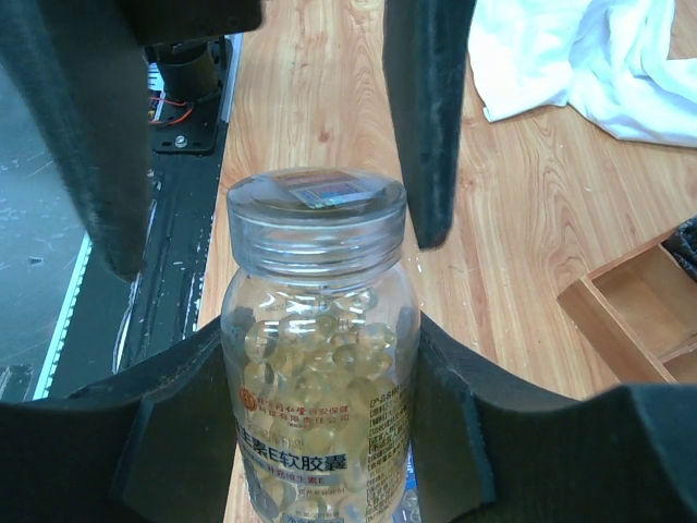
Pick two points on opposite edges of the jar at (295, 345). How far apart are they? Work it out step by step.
True size ≈ 4.4 cm
Endpoints: (223, 345), (416, 345)
Size in pixels = 416 - 223 = 193 px
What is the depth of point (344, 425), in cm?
9.2
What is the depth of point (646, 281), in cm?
40.6
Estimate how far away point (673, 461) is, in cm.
3.1
